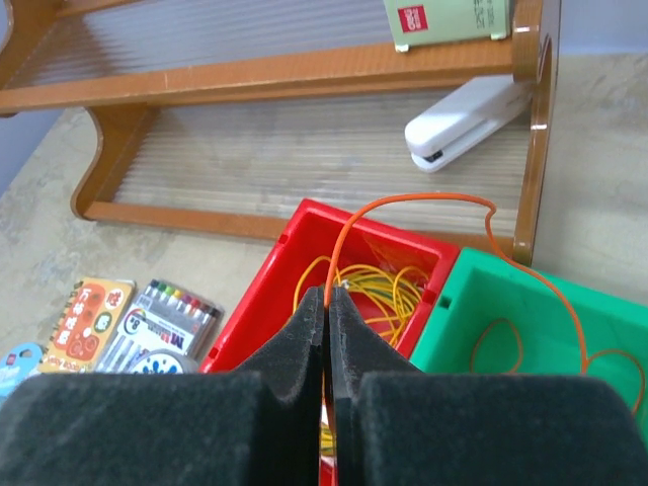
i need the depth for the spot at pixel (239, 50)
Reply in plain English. Roughly 310 mm.
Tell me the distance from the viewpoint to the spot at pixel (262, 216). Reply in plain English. About 432 mm from the camera.
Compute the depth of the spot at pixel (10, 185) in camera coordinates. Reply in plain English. It's about 673 mm away.
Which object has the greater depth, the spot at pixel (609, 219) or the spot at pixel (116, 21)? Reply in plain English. The spot at pixel (116, 21), by depth.
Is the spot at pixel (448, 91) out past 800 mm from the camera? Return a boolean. false
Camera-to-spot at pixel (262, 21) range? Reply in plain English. Roughly 332 mm.
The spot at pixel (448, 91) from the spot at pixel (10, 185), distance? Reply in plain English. It comes to 652 mm.
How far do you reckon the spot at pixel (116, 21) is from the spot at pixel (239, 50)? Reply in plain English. approx 194 mm
